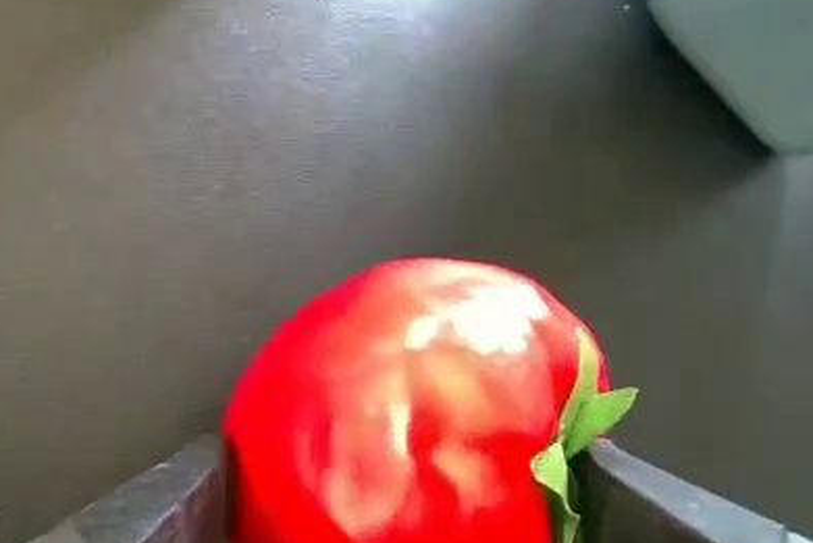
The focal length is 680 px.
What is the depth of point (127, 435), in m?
0.119
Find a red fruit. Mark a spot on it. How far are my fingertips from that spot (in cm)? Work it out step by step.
Where the fingertips would meet: at (382, 468), depth ≈ 11.0 cm
Red fruit: at (404, 392), depth ≈ 9.1 cm
Ahead = object depth - fingertip depth = 9.1 - 11.0 = -1.9 cm
Right of the fingertips ≈ 0.1 cm
Down from the fingertips ≈ -1.3 cm
Total distance = √(ahead² + right² + down²) = √((-1.9)² + 0.1² + (-1.3)²) = 2.3 cm
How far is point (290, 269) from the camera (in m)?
0.142
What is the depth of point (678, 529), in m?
0.073
